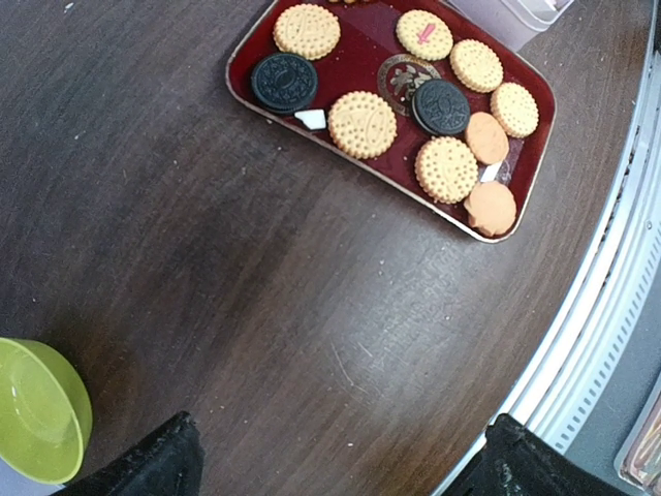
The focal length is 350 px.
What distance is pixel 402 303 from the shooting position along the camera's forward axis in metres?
0.25

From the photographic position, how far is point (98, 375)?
210mm

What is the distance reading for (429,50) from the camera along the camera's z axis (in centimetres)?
23.3

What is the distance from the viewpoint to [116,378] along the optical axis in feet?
0.70

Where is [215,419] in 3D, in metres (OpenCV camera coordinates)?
(-0.091, 0.117, 0.226)

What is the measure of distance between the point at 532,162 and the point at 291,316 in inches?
8.73

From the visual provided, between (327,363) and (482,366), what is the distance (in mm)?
128

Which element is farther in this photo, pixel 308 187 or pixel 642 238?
pixel 642 238

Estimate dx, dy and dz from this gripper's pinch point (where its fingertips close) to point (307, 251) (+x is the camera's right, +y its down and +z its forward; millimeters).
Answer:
(-23, -58, 141)

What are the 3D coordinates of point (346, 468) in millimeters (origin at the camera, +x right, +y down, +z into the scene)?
(5, 168, 244)

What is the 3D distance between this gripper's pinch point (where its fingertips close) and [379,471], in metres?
0.20

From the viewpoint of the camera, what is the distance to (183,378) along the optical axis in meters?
0.22

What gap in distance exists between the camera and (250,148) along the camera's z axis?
22.5cm

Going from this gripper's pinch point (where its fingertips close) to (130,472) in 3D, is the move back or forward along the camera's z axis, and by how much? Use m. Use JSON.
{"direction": "back", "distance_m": 0.035}

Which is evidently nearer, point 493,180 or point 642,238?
point 493,180

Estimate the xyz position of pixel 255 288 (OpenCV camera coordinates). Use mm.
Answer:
(-57, 20, 229)

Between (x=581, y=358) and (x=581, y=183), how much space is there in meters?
0.17

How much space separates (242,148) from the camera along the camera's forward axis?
224mm

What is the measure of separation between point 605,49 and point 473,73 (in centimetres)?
24.5

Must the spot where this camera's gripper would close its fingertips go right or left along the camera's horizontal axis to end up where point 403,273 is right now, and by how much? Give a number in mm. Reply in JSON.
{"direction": "right", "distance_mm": 44}

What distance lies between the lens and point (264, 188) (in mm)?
227

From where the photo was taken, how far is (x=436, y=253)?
249 mm

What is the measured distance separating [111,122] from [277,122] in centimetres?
12.9

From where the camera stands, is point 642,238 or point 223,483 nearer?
point 223,483

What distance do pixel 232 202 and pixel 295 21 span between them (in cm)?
14.1
